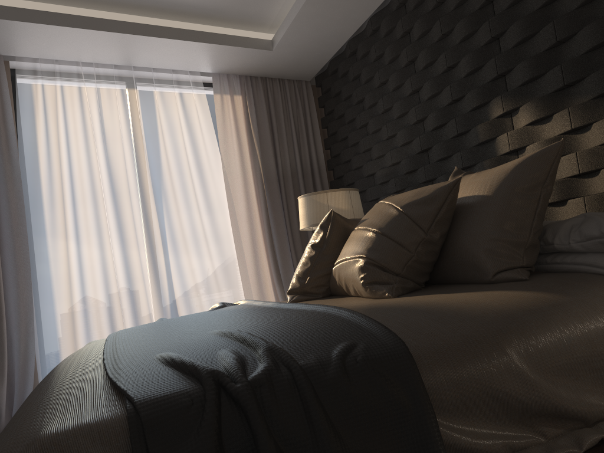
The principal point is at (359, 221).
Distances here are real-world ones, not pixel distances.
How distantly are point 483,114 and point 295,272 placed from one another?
1.36m

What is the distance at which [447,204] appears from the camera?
191cm

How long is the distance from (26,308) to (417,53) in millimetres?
3063

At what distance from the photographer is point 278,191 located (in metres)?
4.58

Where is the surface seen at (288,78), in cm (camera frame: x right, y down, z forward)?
(-66, -133, 482)

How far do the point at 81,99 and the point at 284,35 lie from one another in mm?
1577

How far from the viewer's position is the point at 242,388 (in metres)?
0.95

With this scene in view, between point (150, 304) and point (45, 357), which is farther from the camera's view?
point (150, 304)

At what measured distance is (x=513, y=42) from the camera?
2.55 metres

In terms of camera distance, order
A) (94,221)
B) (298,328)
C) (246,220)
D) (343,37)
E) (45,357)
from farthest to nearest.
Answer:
(246,220), (343,37), (94,221), (45,357), (298,328)

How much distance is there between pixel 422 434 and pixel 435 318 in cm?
36

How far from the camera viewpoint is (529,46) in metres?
2.50

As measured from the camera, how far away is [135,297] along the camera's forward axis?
386 cm

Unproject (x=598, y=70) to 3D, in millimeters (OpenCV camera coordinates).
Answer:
(984, -618, 2127)

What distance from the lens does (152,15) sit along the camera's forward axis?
370 centimetres

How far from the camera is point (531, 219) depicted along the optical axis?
5.99 feet

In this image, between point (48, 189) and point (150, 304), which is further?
point (150, 304)

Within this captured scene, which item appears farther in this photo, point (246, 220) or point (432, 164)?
point (246, 220)

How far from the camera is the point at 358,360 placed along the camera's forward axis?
109cm

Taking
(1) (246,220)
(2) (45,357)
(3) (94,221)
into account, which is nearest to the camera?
(2) (45,357)

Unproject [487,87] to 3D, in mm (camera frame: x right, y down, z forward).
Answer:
(686, -716, 2767)

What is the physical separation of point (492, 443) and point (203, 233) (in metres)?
3.49

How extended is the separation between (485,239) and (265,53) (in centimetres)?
303
